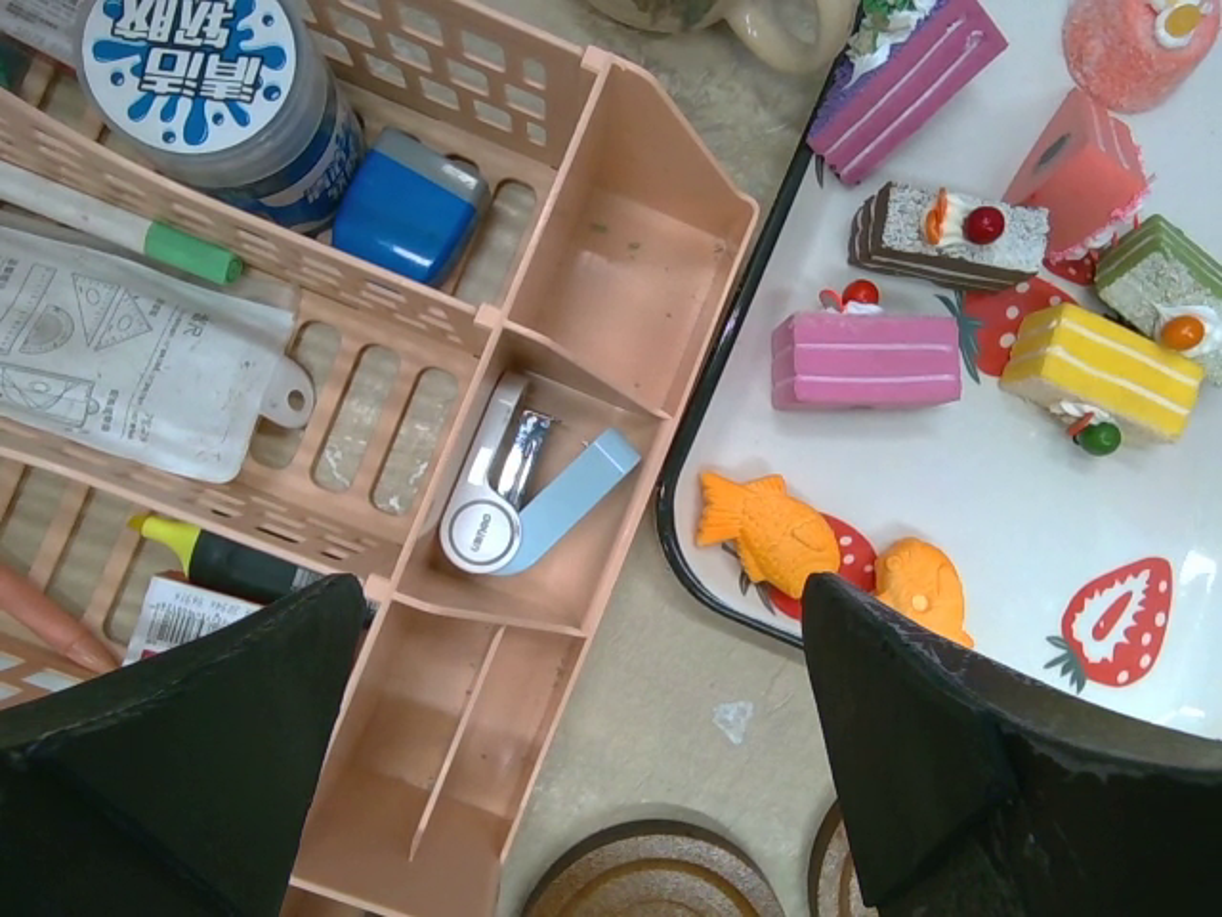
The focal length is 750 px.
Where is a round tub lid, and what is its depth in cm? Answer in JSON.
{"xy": [188, 77], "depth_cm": 21.0}
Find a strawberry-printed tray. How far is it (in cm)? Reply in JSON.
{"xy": [1089, 554], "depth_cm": 31.1}
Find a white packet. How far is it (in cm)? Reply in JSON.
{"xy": [149, 367], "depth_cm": 24.8}
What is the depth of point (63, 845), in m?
0.07
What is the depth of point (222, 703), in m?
0.09
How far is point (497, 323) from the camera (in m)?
0.20
